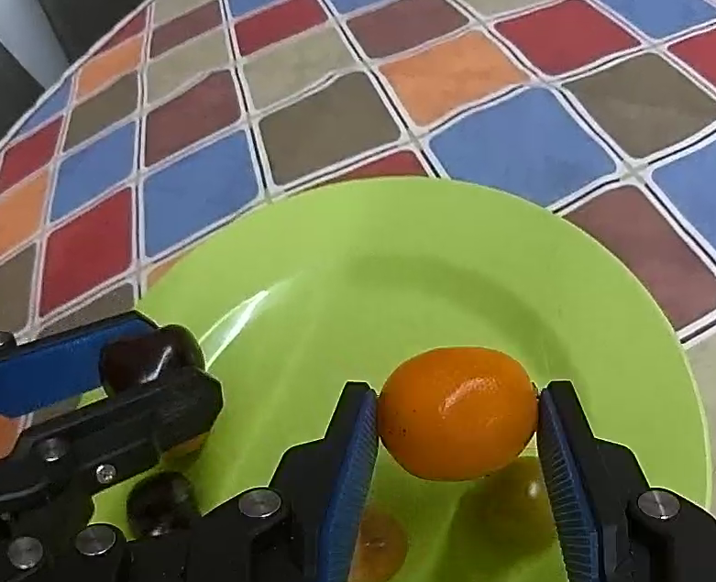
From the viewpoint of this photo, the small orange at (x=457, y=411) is 11.1 cm away.
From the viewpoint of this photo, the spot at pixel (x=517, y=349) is 18.3 cm away.
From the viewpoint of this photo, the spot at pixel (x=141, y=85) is 38.8 cm away.
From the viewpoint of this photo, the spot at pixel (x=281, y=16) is 38.9 cm away.
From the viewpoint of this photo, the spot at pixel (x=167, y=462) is 19.9 cm away.
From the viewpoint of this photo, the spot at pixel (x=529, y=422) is 11.3 cm away.
